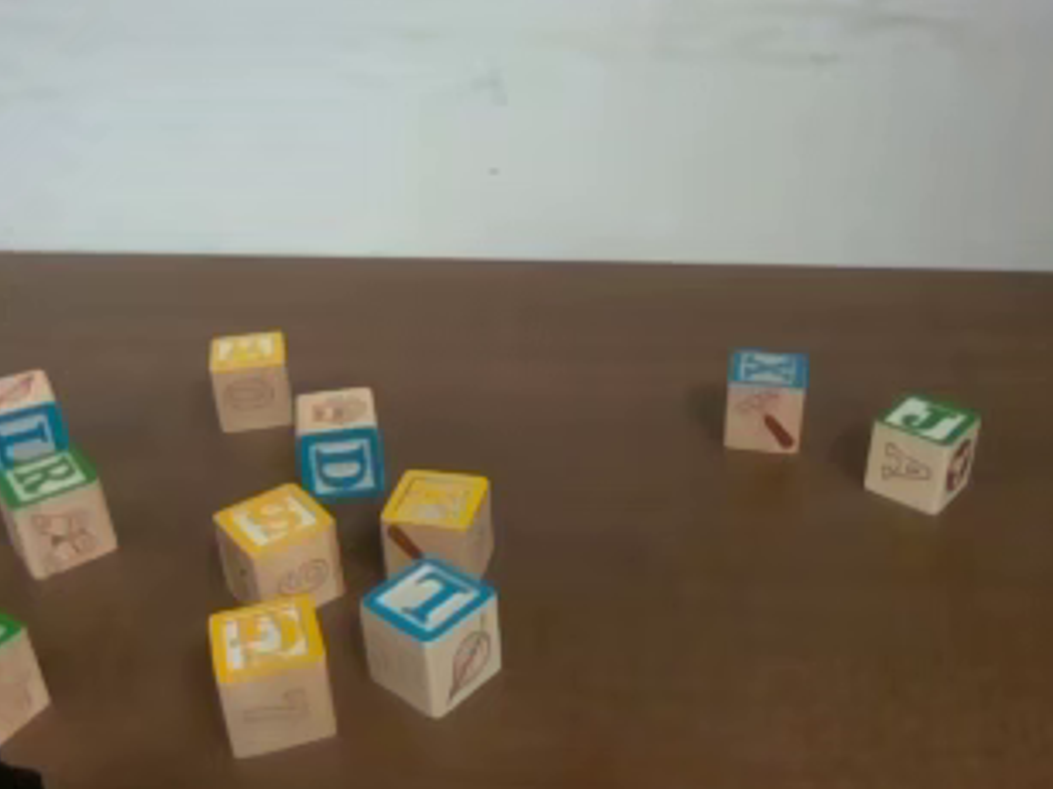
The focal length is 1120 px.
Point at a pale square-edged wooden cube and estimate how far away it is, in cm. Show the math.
Pixel: (269, 650)
Edges: (258, 606), (286, 744)
Apparent size = √((286 − 258)² + (744 − 606)²) = 141 px
Physical size ≈ 4.0 cm
Distance = focal length × physical size ÷ apparent size = 1120 × 4.0 ÷ 141 = 31.8 cm
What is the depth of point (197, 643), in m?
0.363
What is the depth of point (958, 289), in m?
0.592
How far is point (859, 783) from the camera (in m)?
0.308
